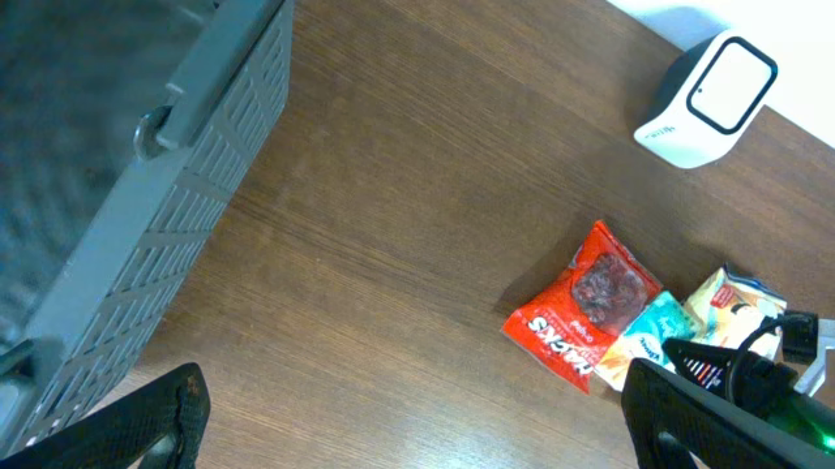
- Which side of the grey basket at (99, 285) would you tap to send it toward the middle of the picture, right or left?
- left
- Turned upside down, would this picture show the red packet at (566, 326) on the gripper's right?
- no
